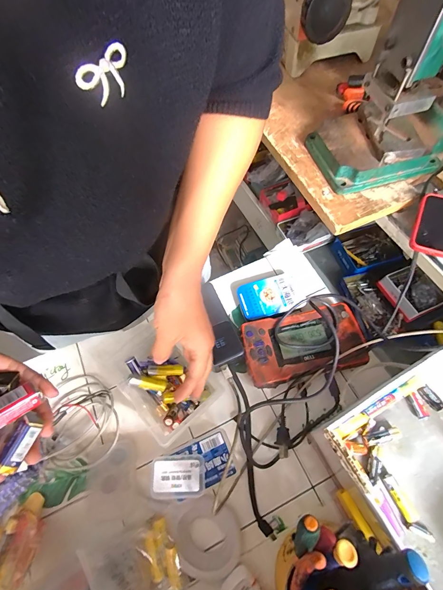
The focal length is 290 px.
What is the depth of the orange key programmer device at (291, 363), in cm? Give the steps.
Endpoints: (245, 358), (363, 331)
True size ≈ 18.1 cm
Size in the image = √((363 - 245)² + (358 - 331)²) = 121 px
Depth = focal length × true size / size in the image = 290 × 18.1 / 121 = 43.4 cm
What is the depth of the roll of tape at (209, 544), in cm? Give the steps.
Endpoints: (205, 494), (205, 582)
True size ≈ 10.5 cm
Size in the image = 582 - 494 = 88 px
Depth = focal length × true size / size in the image = 290 × 10.5 / 88 = 34.6 cm
